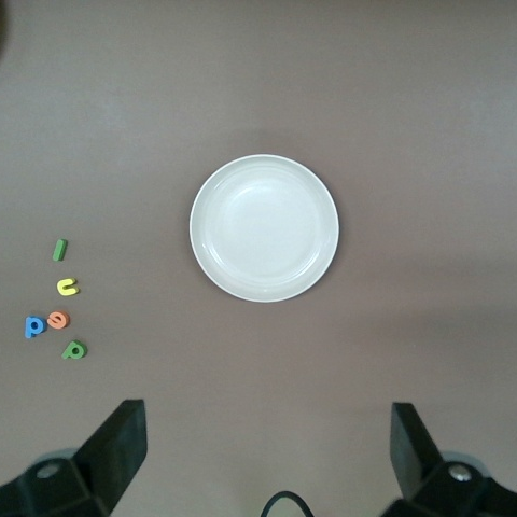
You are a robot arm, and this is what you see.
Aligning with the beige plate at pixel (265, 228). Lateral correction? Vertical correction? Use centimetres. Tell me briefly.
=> You'd go 3cm to the left and 5cm up.
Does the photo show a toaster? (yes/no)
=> no
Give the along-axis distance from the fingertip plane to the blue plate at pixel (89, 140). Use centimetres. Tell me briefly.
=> I don't see any blue plate in this image.
